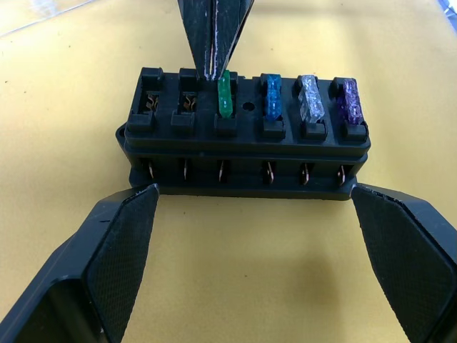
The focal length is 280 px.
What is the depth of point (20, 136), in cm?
13.3
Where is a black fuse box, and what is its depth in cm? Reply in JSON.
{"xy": [175, 138], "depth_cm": 9.8}
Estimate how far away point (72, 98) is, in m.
0.14
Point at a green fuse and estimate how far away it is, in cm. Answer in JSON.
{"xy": [226, 106], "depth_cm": 10.2}
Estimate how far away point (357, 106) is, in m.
0.10
